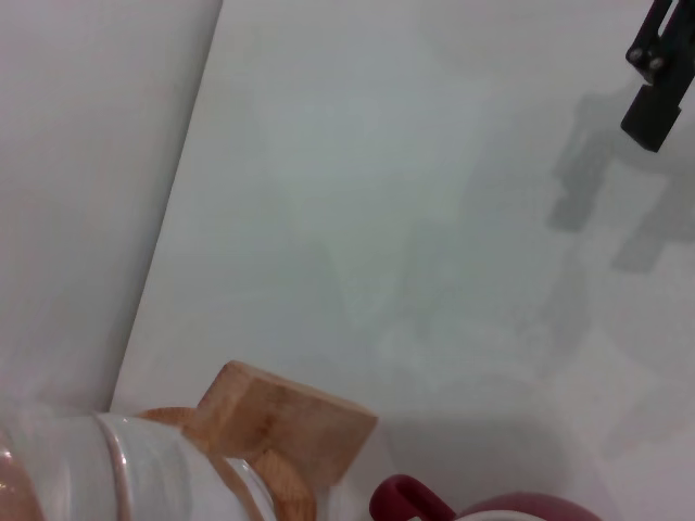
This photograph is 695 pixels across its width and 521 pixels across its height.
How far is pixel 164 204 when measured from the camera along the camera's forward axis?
46.8cm

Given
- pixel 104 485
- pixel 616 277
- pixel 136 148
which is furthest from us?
pixel 136 148

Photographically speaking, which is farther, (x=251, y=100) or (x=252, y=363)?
(x=251, y=100)

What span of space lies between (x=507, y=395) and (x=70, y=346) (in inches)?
10.43

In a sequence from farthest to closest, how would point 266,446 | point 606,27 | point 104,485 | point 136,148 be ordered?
point 136,148 > point 606,27 > point 266,446 > point 104,485

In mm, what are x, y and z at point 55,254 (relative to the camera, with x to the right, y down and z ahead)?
(-171, -6, 400)

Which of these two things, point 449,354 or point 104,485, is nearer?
point 104,485

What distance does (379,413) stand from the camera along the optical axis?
0.351 metres

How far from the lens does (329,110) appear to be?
426 millimetres

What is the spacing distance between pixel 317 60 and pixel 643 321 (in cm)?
26.2

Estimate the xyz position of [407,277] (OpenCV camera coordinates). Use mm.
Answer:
(38, 8, 368)

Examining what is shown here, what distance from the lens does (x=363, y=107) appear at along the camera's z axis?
416 millimetres

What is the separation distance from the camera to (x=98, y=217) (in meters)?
0.423

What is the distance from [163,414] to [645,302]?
0.737ft

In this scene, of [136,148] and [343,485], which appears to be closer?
[343,485]

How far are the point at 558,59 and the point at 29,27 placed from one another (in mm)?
294

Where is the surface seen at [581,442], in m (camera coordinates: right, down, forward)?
(0.111, 0.082, 0.307)

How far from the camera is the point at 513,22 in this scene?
0.391m

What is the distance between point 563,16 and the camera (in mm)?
379

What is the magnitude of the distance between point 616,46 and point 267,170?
0.710 ft

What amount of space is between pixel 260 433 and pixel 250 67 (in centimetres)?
29.7

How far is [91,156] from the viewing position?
1.361 feet

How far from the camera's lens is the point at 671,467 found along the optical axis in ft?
0.949
